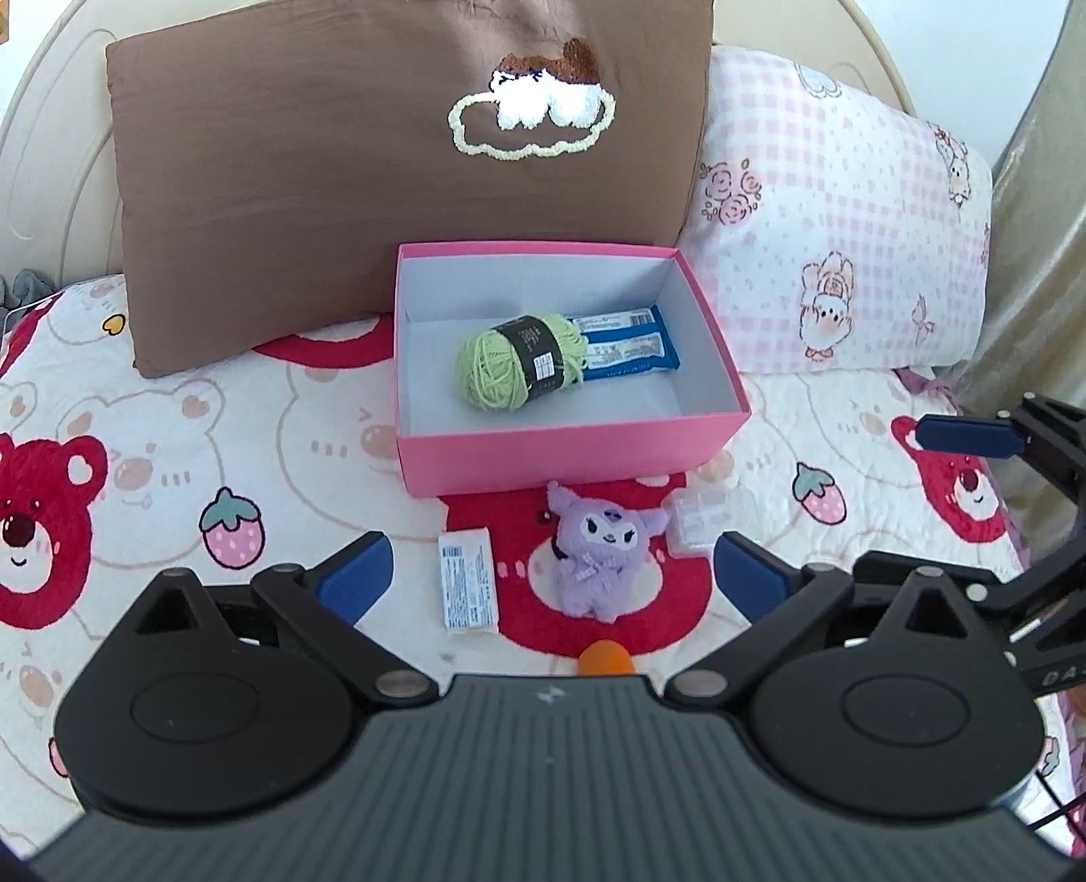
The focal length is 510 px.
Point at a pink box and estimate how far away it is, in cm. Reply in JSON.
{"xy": [669, 420], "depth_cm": 38.0}
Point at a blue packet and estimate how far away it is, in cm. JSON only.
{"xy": [631, 341], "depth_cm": 52.5}
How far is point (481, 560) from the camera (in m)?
0.388
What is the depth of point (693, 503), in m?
0.441
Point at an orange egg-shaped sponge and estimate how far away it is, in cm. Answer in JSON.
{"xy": [605, 659], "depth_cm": 34.6}
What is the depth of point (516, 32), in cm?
36.7
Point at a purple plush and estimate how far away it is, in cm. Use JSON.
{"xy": [601, 540], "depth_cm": 39.5}
